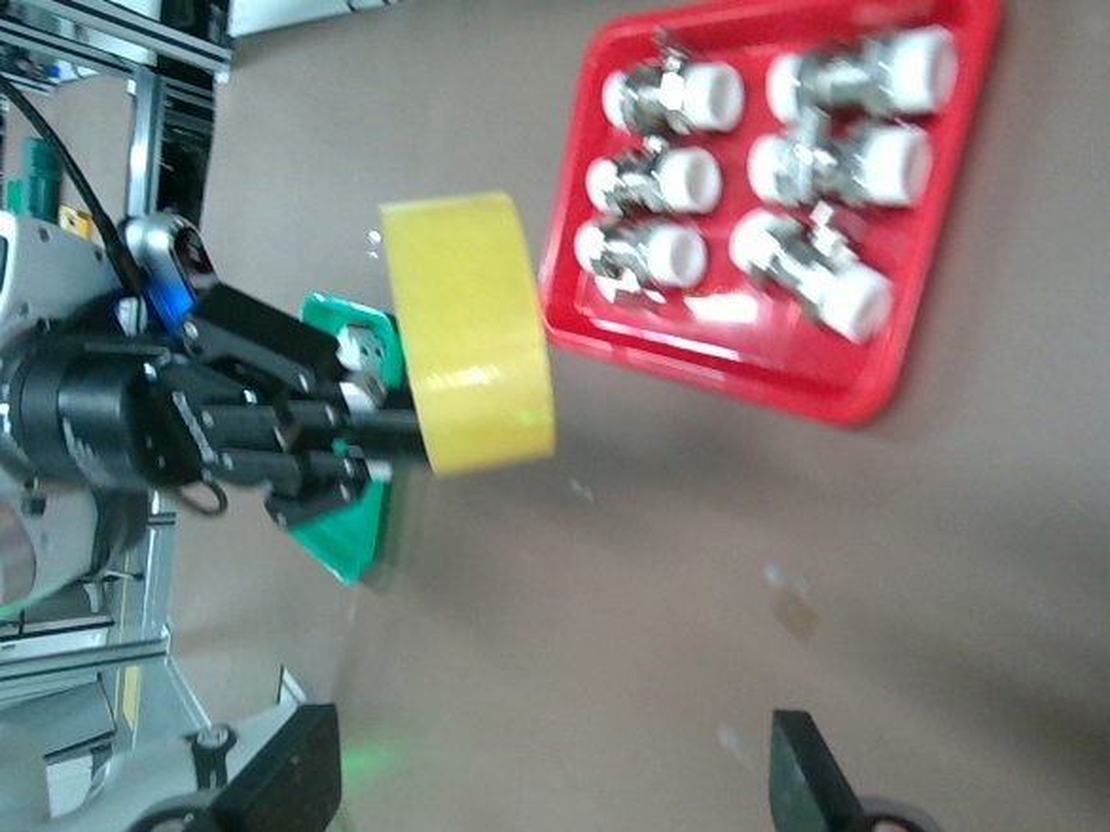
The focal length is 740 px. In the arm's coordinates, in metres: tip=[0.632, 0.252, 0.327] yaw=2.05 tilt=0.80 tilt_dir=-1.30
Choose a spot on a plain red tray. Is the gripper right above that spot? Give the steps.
Plain red tray: pixel (734, 340)
Going straight down, the gripper lands at: (1015, 574)
Offset right in the image ≈ -0.178 m
Offset up in the image ≈ 0.154 m
Image right, in the arm's axes = (cos(yaw), sin(yaw)) = (cos(2.05), sin(2.05)) = (-0.461, 0.887)
Image up, in the arm's axes = (-sin(yaw), cos(yaw)) = (-0.887, -0.461)
Move = offset right * image right + offset up * image up = -0.178 * (-0.461, 0.887) + 0.154 * (-0.887, -0.461) = (-0.055, -0.229) m
New position = tip + move = (0.632, 0.252) + (-0.055, -0.229) = (0.577, 0.023) m
Length of the move = sqrt((-0.055)^2 + (-0.229)^2) = 0.236 m
Lined up (within 0.02 m)? 0.236 >= 0.02, so no
